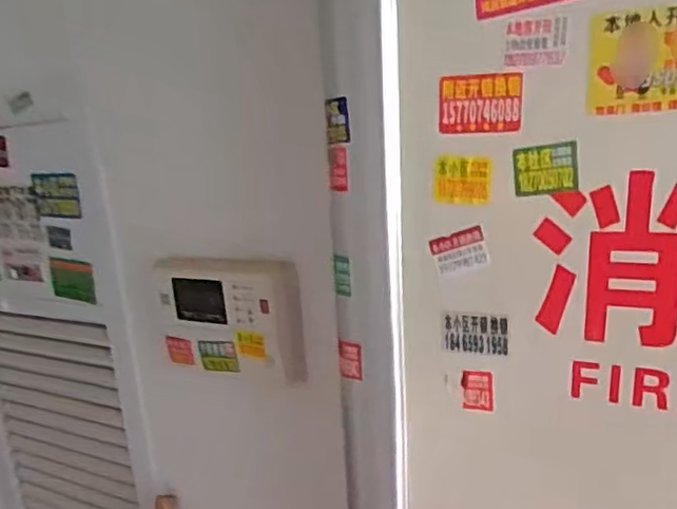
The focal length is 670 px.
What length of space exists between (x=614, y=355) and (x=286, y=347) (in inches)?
13.63

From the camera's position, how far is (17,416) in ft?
3.47

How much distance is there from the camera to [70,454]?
43.77 inches

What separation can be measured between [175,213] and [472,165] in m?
0.49

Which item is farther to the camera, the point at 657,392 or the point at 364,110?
the point at 364,110

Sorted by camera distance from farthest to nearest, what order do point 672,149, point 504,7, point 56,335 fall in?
point 56,335, point 504,7, point 672,149

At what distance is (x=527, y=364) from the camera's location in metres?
0.45

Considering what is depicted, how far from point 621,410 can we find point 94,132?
0.64 m

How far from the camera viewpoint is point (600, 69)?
0.40 meters

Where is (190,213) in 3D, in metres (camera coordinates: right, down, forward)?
(-0.181, -0.046, 0.856)

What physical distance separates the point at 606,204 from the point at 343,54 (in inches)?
7.85

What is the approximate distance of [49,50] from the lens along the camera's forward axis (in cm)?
80.6

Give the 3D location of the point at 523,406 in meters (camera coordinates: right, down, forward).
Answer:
(0.131, 0.106, 0.453)

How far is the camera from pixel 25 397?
1053 millimetres

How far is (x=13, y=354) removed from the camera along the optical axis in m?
1.02

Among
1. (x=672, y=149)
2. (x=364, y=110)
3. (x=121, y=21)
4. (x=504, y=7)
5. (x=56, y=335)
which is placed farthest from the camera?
(x=56, y=335)

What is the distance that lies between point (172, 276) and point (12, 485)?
61.8 cm

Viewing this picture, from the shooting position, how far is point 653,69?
1.272 feet

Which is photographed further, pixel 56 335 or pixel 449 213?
pixel 56 335

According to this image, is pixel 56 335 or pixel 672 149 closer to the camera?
pixel 672 149

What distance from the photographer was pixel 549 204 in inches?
16.80

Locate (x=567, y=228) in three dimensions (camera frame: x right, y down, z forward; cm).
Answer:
(14.5, -1.5, 42.2)

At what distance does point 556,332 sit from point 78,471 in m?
0.96
